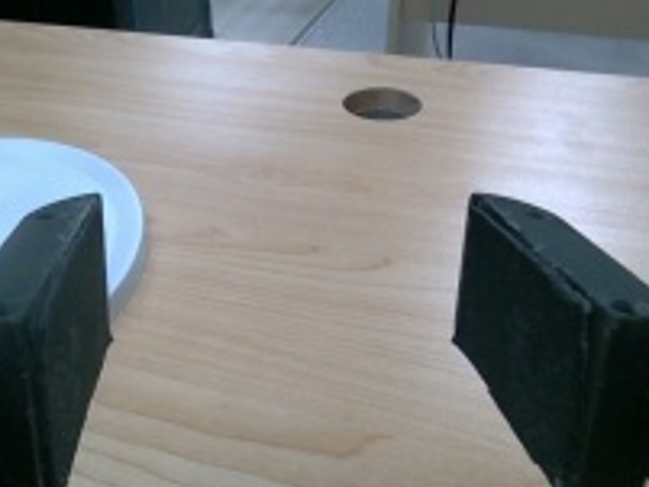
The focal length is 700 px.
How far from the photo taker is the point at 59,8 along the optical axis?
4.914 ft

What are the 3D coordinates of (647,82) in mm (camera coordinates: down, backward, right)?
(-107, -485, 211)

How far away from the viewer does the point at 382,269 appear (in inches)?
12.37

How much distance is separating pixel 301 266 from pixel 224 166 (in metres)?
0.098

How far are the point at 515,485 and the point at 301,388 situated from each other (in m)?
0.077

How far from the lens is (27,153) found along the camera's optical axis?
0.371 meters

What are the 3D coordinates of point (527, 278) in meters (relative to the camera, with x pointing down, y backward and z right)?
(0.004, -0.090, 0.025)

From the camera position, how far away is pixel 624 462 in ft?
0.270

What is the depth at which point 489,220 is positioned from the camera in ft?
0.328

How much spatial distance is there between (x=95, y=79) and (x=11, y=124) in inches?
3.13

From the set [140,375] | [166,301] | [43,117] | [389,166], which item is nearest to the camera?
[140,375]

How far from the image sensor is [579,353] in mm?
80

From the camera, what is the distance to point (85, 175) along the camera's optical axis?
35.4cm

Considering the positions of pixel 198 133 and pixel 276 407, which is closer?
pixel 276 407

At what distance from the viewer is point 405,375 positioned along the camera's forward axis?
26.4cm

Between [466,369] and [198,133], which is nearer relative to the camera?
[466,369]

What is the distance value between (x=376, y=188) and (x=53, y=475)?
30.5 centimetres

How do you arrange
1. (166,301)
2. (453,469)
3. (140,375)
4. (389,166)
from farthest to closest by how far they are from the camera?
1. (389,166)
2. (166,301)
3. (140,375)
4. (453,469)

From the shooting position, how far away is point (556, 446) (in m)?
0.085

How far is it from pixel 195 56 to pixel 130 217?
233 millimetres

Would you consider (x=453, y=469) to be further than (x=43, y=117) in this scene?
No

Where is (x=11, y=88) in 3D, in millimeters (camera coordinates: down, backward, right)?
(-109, -469, -220)

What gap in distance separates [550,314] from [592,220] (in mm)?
283
